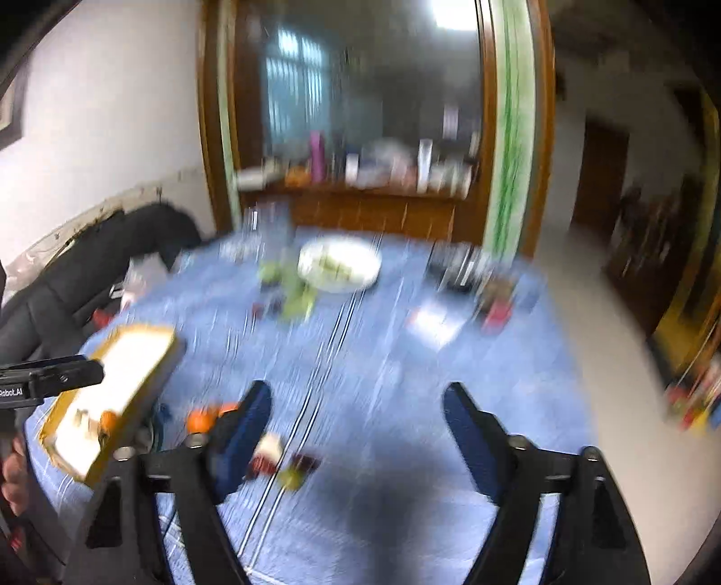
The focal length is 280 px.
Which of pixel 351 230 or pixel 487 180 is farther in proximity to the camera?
pixel 351 230

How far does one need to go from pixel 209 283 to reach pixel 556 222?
4.75m

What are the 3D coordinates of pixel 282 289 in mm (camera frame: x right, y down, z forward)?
(-150, -44, 549)

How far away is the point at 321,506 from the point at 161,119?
6.208ft

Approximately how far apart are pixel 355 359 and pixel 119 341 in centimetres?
46.2

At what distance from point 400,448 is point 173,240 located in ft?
4.79

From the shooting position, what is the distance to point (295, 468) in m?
0.25

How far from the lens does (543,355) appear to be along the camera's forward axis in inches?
14.01

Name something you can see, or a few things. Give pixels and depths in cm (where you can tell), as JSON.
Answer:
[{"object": "tray", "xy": [166, 356], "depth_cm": 33.7}, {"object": "orange", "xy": [200, 420], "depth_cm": 26.4}, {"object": "black sofa", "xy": [90, 270]}]

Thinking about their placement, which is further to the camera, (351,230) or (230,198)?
(230,198)

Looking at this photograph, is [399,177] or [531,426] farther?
[399,177]

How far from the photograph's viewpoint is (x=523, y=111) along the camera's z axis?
2.610ft

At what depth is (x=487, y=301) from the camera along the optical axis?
1.447ft

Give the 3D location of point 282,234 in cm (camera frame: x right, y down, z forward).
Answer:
(-15.7, -16.2, 56.2)

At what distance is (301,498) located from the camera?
0.23 m

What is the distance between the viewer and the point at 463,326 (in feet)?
1.47

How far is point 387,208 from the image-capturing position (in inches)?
44.41

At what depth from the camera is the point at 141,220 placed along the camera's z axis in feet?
3.33
